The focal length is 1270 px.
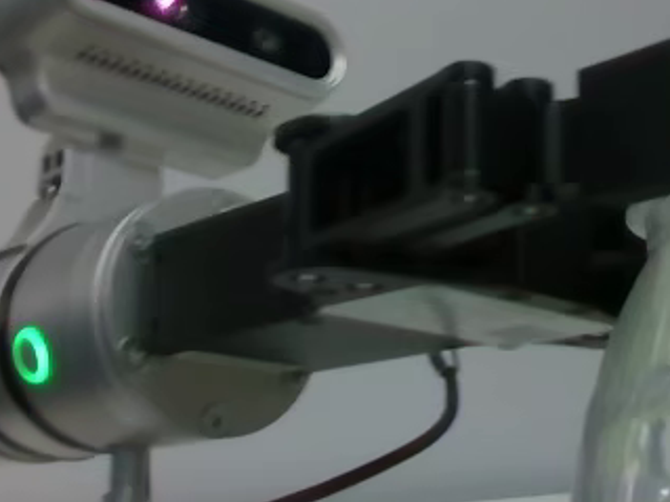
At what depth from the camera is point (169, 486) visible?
76.2cm

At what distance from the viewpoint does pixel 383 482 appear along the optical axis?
0.788m

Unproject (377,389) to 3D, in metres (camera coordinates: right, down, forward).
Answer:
(0.026, 0.085, 0.780)

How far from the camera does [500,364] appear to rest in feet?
2.601

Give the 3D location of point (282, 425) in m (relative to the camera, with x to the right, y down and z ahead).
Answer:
(-0.031, 0.105, 0.772)

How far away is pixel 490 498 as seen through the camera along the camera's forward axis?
80.3cm

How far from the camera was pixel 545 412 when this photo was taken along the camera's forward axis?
803 millimetres

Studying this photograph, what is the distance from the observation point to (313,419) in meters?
0.775

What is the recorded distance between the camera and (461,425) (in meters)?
0.794

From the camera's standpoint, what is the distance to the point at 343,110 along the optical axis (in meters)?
0.751

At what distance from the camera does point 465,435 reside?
0.795 meters
